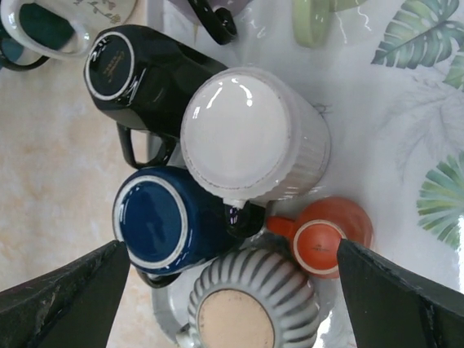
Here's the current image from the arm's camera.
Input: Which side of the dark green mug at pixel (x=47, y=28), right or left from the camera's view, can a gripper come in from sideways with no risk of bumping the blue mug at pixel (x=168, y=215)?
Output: left
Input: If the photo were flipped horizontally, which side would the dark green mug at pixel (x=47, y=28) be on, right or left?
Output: right
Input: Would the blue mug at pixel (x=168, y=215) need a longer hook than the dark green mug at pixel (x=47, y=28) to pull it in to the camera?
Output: no
